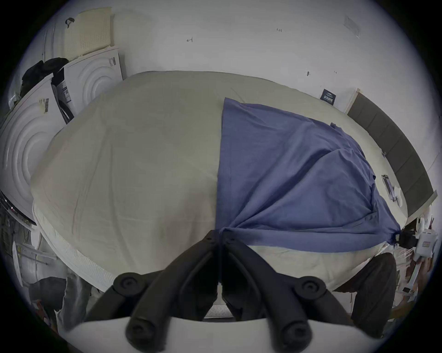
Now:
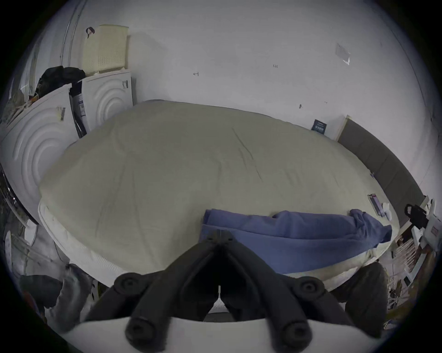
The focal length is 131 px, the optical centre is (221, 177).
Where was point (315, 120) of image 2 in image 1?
[324, 90]
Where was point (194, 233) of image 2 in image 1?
[181, 223]
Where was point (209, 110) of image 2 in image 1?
[205, 76]
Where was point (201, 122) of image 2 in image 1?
[195, 85]
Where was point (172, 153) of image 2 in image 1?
[158, 120]
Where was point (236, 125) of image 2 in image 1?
[237, 87]
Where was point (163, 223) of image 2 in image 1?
[141, 209]
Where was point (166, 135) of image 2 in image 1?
[153, 102]
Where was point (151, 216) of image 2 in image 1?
[126, 201]
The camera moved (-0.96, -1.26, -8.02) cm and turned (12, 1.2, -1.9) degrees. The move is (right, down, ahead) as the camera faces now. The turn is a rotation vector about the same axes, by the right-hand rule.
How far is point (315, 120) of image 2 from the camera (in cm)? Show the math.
Same point in image 1: (324, 90)
Lens distortion: too large to triangulate
Depth: about 101.7 cm
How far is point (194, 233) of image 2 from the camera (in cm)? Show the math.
Same point in image 1: (181, 223)
Lens distortion: too large to triangulate
Depth: about 22.6 cm
